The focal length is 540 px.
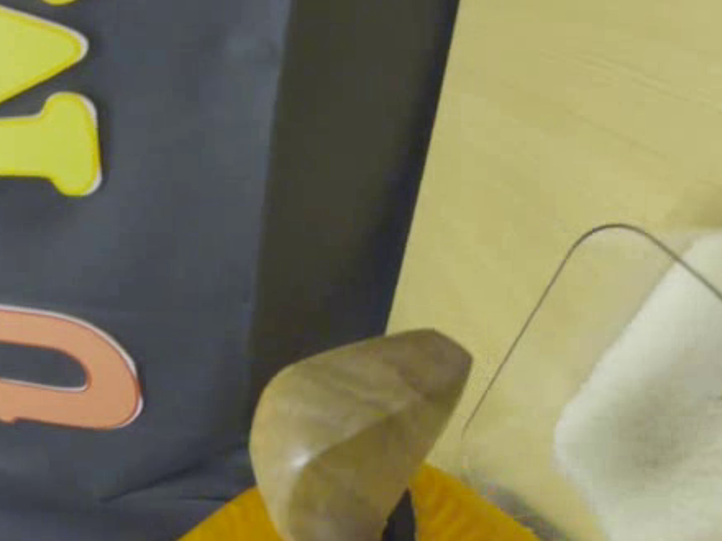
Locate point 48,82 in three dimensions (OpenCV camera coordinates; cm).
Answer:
(-27.5, -19.0, 39.4)

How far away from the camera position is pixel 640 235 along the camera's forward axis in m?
0.339

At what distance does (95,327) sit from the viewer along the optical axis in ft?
2.004

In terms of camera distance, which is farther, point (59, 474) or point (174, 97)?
point (59, 474)

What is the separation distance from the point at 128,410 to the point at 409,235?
0.505 metres

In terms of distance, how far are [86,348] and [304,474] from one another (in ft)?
2.135

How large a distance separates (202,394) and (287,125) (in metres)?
0.472

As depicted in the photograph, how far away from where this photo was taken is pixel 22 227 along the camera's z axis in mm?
488

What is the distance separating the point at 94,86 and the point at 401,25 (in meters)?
0.297

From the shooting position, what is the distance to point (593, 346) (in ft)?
1.261

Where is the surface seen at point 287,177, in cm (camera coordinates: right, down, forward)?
(-7.5, -11.0, 55.1)

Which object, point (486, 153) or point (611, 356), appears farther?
point (486, 153)

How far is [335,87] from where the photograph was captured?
19.67 inches

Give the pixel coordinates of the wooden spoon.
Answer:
(358, 435)

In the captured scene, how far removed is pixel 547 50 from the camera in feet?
1.317

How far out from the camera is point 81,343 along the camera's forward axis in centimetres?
62.1

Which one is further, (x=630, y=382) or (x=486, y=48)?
(x=486, y=48)

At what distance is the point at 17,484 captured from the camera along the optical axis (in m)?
0.766
